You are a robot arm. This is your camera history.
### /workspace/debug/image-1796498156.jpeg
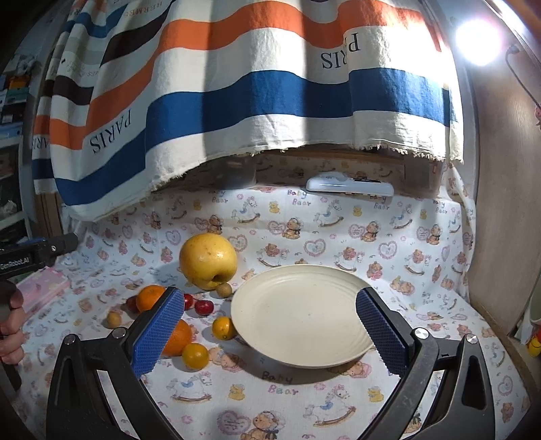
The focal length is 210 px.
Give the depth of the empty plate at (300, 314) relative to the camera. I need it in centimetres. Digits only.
25.1
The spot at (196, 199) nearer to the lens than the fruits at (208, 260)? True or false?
False.
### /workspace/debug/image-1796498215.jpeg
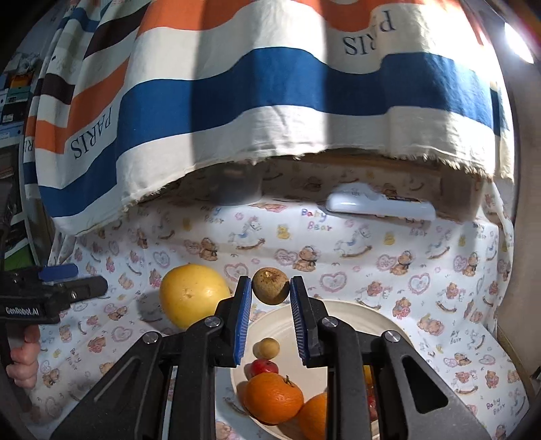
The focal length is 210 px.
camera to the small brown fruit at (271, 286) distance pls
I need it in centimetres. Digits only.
11.9
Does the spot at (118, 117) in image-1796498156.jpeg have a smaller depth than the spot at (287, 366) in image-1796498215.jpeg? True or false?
False.
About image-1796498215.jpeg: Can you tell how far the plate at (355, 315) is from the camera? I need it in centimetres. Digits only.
23.7
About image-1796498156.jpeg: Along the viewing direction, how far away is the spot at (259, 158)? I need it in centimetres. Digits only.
42.9
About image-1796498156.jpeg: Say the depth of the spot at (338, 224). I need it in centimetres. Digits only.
32.0
